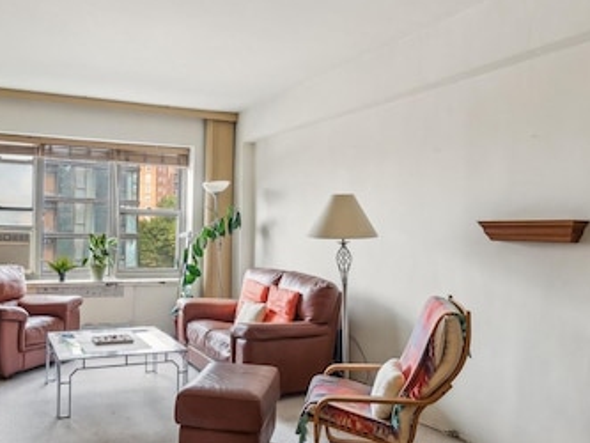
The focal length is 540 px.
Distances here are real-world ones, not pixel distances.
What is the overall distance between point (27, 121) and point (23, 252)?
4.60 feet

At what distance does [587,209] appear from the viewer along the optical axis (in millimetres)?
2983

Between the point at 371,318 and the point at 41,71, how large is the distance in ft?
11.6

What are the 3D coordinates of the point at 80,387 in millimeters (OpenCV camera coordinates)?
(-1713, 1323, 4099)

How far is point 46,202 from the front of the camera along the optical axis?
5.69m

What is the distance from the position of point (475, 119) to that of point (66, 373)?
145 inches

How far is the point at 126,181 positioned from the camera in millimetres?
6166

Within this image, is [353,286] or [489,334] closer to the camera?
[489,334]

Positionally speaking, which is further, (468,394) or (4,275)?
(4,275)

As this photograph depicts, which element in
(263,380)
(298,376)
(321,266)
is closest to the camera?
(263,380)

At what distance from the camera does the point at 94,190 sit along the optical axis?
6.00m

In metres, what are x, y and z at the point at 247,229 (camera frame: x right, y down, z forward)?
(-0.58, 0.09, 6.31)

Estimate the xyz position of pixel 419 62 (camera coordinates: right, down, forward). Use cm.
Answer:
(81, -107, 383)

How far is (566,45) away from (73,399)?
383cm

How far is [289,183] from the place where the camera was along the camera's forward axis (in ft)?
18.4

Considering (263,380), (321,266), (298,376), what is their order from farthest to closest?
(321,266) → (298,376) → (263,380)

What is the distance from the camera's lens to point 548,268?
3148 mm

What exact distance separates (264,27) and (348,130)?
1385 mm

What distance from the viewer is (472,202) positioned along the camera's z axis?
3600 mm

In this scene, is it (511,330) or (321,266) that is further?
(321,266)

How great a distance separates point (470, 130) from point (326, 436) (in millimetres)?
2137

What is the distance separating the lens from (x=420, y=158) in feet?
13.1

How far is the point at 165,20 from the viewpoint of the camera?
345 centimetres
